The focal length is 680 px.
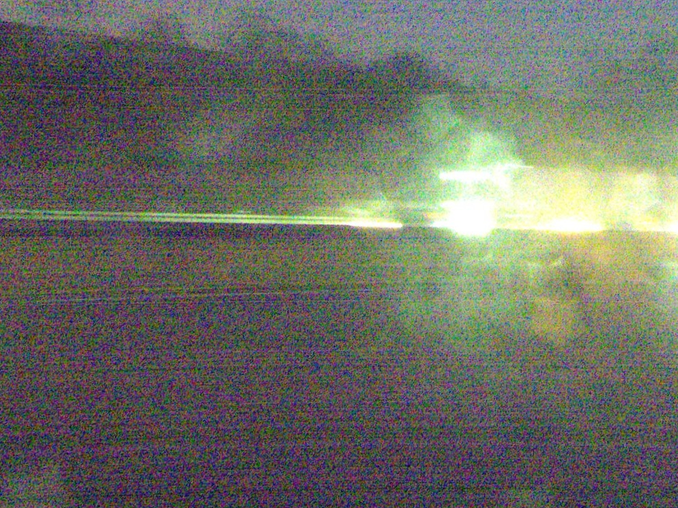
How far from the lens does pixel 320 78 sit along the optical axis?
51.1 metres

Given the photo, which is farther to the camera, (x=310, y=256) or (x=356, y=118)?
(x=356, y=118)

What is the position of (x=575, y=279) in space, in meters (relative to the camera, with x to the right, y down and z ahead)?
(5.40, 0.59, 14.98)

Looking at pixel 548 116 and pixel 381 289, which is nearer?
pixel 381 289

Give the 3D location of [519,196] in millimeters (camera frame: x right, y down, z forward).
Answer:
(9910, -2976, 36193)

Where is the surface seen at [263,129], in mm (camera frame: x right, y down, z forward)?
(-4604, -7435, 42843)

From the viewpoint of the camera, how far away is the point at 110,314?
379 inches

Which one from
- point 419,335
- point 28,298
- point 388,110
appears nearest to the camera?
point 419,335

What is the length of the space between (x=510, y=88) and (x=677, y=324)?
52.0 m

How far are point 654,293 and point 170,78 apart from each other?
114 ft

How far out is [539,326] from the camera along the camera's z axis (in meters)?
8.67

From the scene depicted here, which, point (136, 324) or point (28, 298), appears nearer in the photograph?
point (136, 324)

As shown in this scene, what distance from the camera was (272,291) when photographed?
483 inches

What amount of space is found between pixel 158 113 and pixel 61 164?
629cm

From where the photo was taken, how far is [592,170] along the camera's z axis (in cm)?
3804

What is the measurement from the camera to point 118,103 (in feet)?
135

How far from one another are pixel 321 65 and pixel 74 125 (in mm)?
19096

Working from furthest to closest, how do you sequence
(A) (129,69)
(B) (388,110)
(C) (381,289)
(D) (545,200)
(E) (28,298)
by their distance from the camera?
(B) (388,110)
(A) (129,69)
(D) (545,200)
(C) (381,289)
(E) (28,298)

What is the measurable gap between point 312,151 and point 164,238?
30.4 metres

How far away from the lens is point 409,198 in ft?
137

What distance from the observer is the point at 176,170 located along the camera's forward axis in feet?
133

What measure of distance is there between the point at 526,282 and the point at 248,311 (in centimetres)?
643

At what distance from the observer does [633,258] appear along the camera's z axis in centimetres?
1792
